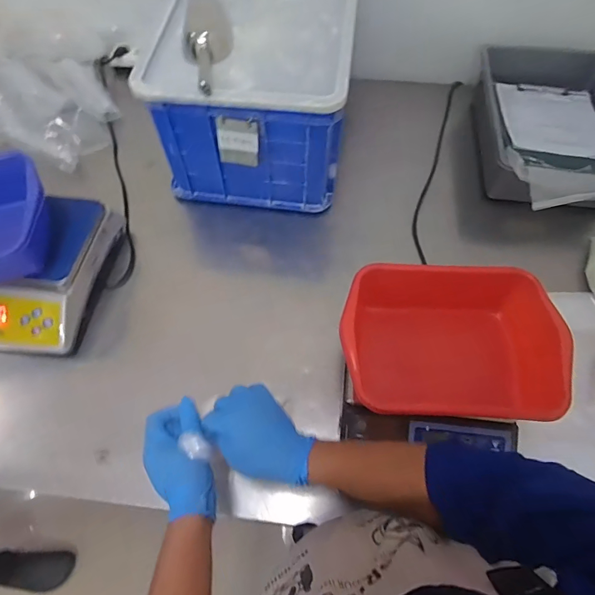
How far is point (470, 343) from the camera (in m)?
0.537
